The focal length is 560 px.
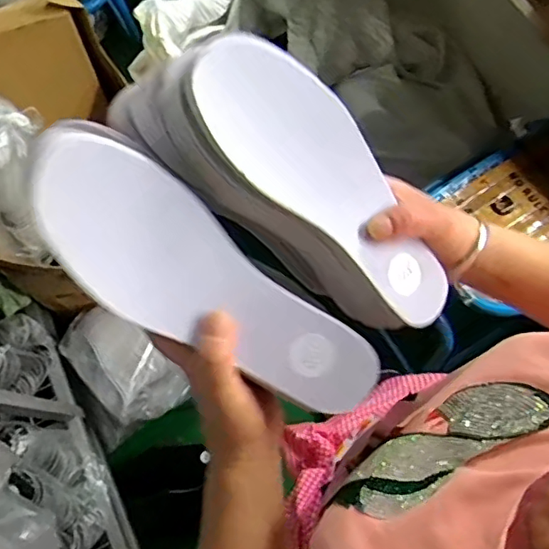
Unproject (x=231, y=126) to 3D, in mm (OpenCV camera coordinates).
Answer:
(-24, -84, 316)

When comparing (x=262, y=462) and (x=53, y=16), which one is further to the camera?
(x=53, y=16)

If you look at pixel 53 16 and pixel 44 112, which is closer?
pixel 53 16

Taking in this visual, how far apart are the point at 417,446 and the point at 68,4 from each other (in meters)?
1.026

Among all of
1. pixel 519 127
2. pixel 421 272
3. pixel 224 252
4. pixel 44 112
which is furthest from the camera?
pixel 44 112

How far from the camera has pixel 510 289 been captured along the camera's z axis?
16.44 inches

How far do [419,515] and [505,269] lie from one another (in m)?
0.211

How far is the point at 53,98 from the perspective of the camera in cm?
112.7

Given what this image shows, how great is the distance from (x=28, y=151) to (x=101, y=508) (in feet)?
2.239

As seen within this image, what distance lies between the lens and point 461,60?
125.0 centimetres

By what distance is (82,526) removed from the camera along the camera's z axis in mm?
1022

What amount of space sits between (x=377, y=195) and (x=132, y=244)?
15.6 centimetres

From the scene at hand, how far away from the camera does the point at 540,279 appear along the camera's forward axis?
410mm

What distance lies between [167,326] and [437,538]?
174 mm

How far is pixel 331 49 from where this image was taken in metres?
1.264

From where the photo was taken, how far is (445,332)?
96.8 centimetres

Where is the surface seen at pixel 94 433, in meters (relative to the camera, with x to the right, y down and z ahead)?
(-0.388, 0.343, 1.208)

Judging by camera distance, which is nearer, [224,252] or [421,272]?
[224,252]

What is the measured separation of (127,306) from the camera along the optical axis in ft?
1.025

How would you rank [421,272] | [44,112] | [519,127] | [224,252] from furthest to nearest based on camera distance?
[44,112], [519,127], [421,272], [224,252]

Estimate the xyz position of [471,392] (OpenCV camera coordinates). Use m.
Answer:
(0.119, 0.072, 0.338)

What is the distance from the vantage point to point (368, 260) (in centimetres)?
35.9

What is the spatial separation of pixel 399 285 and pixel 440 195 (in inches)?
20.96
